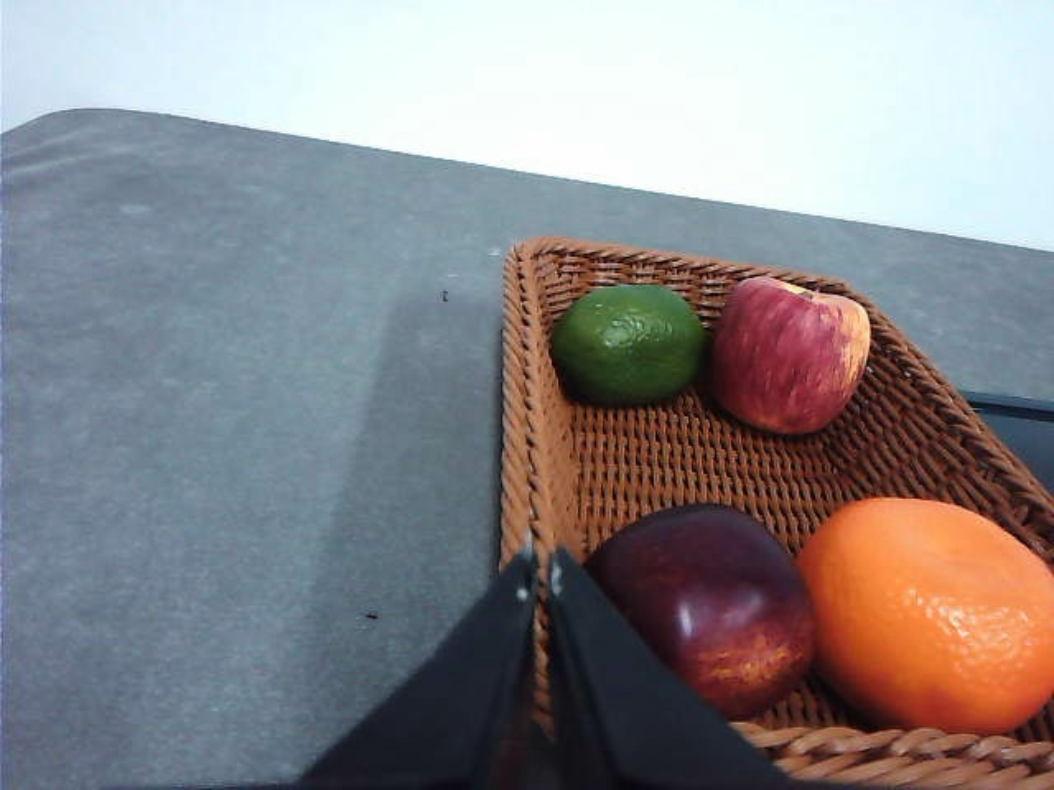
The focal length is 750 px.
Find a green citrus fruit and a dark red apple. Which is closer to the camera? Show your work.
Green citrus fruit: pixel (626, 344), depth ≈ 33.8 cm
Dark red apple: pixel (707, 601), depth ≈ 19.5 cm
Compare the depths: 19.5 < 33.8
Closer to the camera: dark red apple
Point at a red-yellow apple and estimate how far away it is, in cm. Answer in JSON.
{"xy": [789, 353], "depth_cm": 33.3}
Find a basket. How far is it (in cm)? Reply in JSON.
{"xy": [524, 446], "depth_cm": 24.1}
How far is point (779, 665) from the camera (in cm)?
19.7
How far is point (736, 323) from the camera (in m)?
0.349
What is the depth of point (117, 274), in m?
0.424
